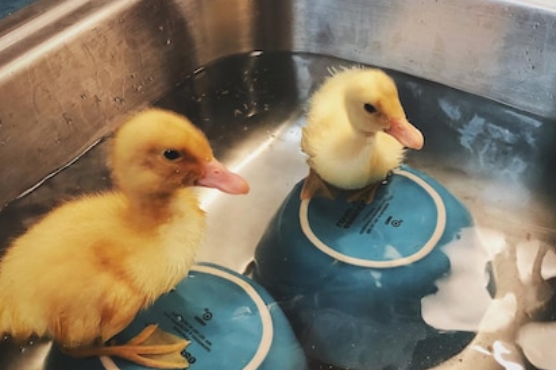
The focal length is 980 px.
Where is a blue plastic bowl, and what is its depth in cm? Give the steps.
Position in the image: (369, 273)
Edge pixels: (255, 265), (493, 284)
Span in pixels = √((493 - 255)² + (284 - 265)²) = 239 px
Physical span ≈ 14.5 cm
Distance = focal length · physical span / span in pixels = 980 · 14.5 / 239 = 59.5 cm
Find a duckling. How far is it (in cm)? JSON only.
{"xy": [107, 251], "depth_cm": 49.4}
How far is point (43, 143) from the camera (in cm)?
63.4
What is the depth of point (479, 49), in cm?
70.7
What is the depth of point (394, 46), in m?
0.743
